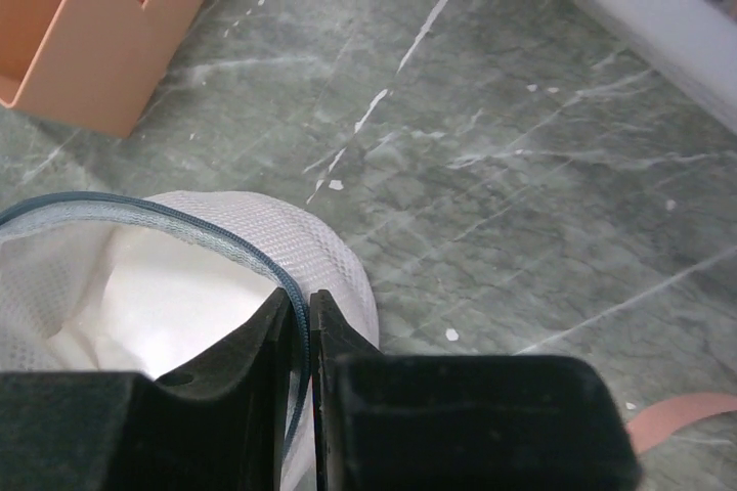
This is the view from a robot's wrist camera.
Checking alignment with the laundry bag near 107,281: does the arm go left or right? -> left
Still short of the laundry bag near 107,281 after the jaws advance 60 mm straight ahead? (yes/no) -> no
